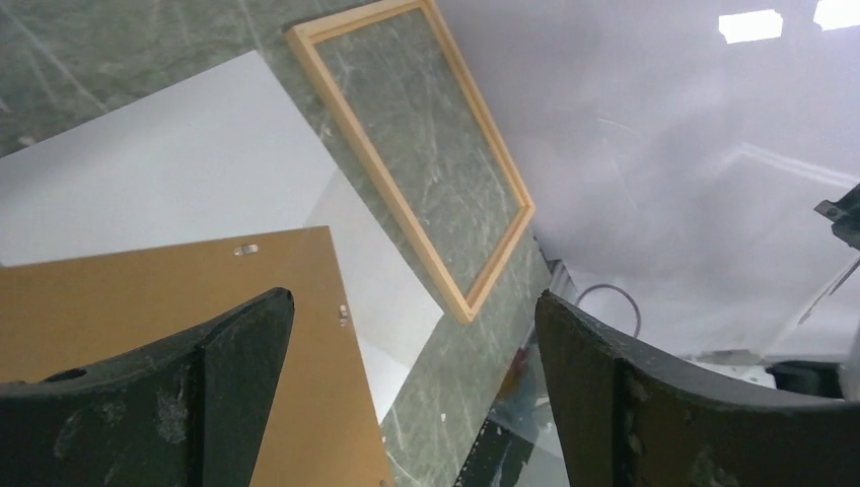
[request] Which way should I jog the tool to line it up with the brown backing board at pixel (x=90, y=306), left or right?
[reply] left
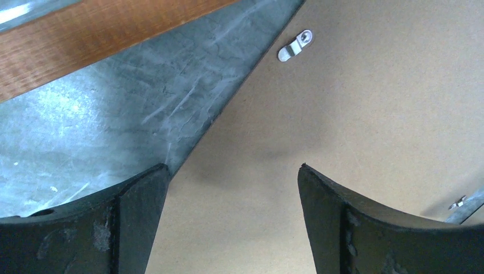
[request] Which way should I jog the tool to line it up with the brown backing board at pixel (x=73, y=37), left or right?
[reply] left
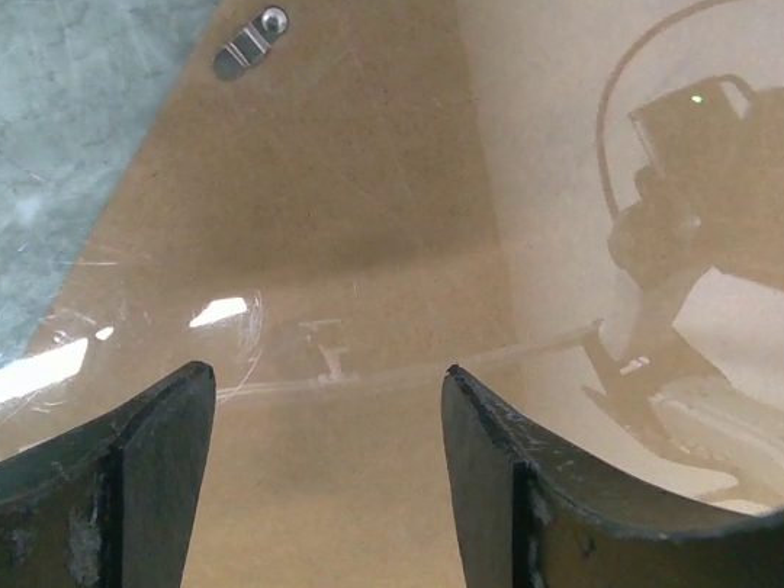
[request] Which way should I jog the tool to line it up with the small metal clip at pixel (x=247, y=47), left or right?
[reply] left
